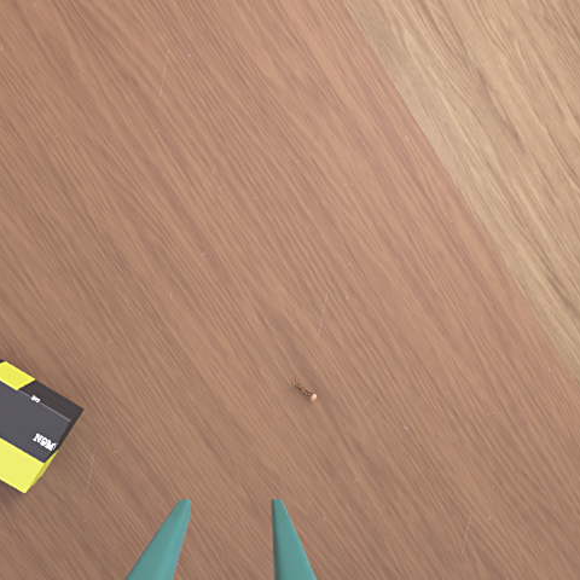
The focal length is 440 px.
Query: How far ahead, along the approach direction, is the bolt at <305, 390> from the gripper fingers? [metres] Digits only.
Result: 0.220
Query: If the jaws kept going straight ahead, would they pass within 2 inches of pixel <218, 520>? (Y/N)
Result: N
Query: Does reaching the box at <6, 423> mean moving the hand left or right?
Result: left
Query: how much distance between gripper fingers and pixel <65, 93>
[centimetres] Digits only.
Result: 34.4
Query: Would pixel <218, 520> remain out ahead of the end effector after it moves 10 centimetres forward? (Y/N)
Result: Y
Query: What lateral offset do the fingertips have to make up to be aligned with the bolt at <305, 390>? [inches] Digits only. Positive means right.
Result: 1.9
